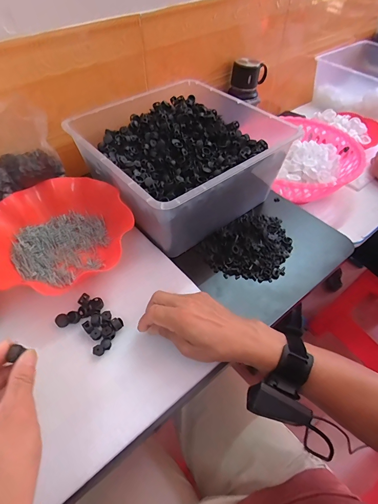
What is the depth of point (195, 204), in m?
0.481
